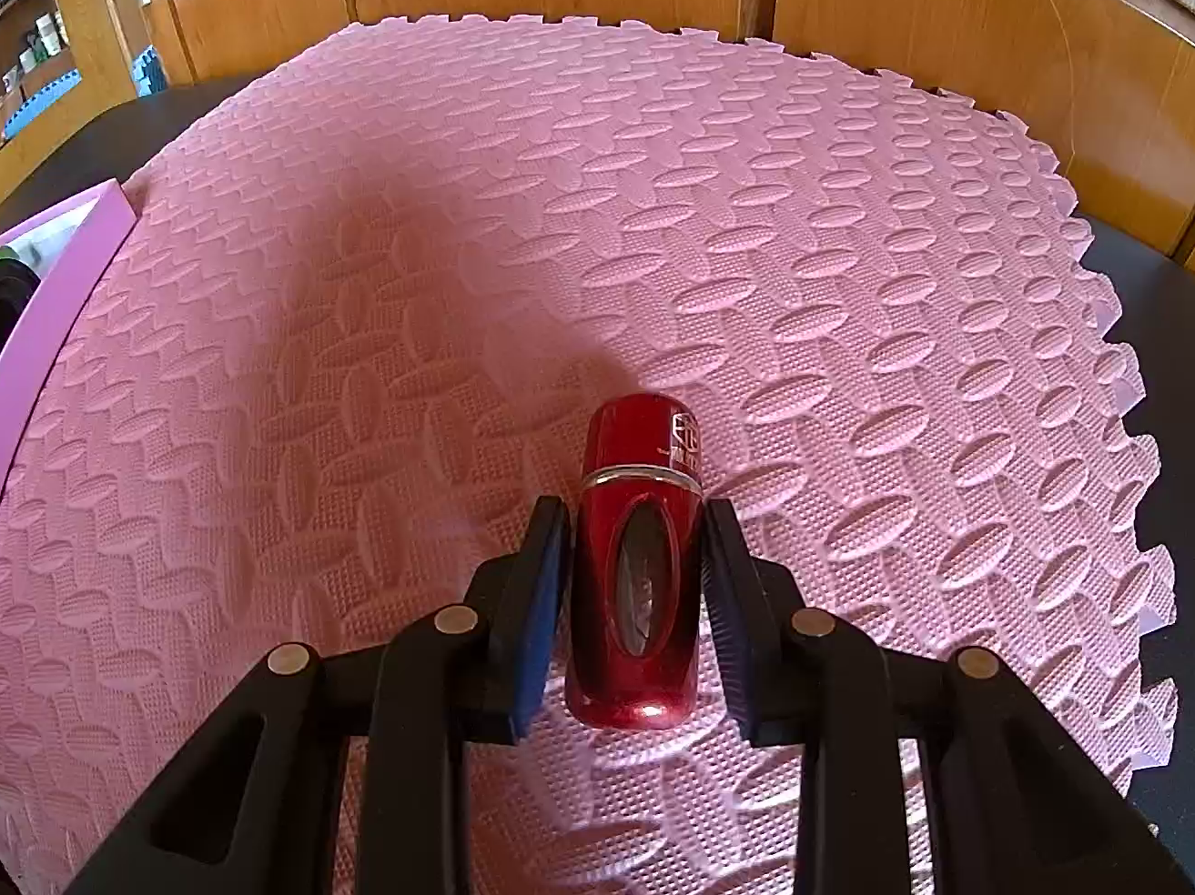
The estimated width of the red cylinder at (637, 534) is 2.5 cm.
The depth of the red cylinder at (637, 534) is 10.4 cm.
